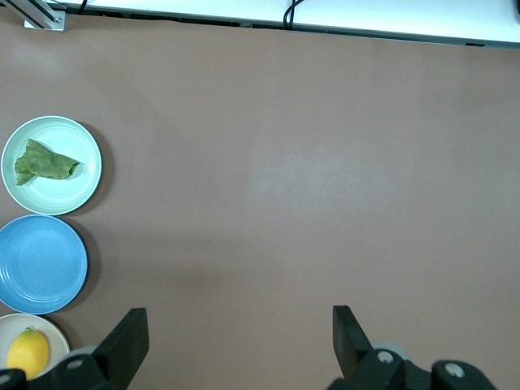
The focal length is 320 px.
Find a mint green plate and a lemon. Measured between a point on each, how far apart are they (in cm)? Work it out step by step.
Mint green plate: pixel (49, 197), depth ≈ 63.7 cm
Lemon: pixel (28, 355), depth ≈ 59.0 cm
Gap in the image plane ≈ 30.0 cm
Depth gap = 63.7 - 59.0 = 4.7 cm
Straight-line distance = √(gap in the image plane² + depth gap²) = √(30.0² + 4.7²) = 30.4 cm
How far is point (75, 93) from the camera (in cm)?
64.7
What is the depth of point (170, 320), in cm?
64.1
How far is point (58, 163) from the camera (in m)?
0.625
